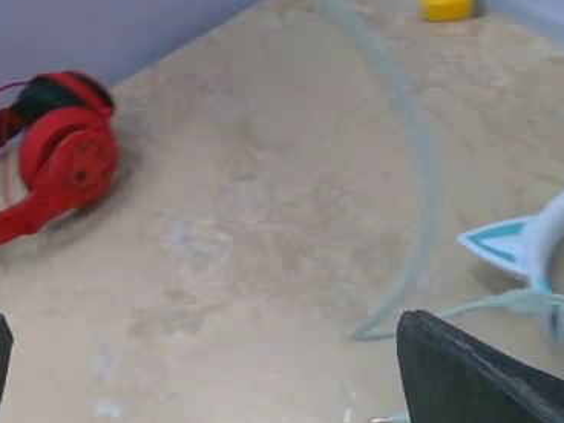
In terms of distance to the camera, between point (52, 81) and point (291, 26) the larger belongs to point (291, 26).
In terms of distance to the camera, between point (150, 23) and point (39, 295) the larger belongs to point (150, 23).
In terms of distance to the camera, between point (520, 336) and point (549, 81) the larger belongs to point (549, 81).
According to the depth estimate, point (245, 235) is 51.0 cm from the camera.
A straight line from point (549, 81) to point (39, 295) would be 43.5 cm long.
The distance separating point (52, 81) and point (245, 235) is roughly 21.0 cm.
